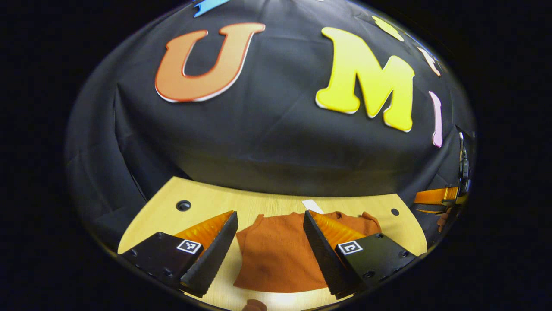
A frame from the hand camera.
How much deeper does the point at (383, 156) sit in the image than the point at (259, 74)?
By about 11 cm.

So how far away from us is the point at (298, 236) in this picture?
29 cm or so.

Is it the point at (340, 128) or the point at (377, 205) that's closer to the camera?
The point at (340, 128), I think.

